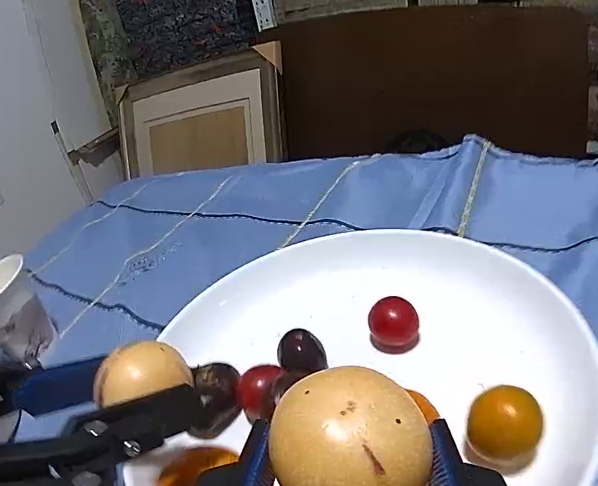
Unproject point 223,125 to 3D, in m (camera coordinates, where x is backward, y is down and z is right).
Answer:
(-1.326, -0.361, -0.232)

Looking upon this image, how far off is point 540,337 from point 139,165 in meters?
1.502

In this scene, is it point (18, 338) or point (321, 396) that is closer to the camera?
point (321, 396)

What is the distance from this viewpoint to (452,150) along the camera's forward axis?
48.6cm

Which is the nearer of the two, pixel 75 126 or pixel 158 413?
pixel 158 413

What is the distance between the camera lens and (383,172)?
1.574 ft

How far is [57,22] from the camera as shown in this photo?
1241mm

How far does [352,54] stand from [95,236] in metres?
0.875

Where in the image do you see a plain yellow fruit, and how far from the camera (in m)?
[350,449], 0.090 m

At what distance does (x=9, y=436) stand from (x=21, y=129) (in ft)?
4.208

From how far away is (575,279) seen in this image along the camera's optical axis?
0.890 ft

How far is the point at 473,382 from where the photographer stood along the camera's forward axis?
0.223 metres

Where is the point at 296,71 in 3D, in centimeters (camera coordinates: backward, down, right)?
(-122.0, -49.2, -1.7)

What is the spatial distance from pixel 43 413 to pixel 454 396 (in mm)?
201

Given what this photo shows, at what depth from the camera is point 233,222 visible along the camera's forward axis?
47.2 centimetres

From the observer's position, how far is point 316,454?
0.297ft

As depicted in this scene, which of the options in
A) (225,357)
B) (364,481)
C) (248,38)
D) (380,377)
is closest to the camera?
(364,481)

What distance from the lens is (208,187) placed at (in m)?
0.574
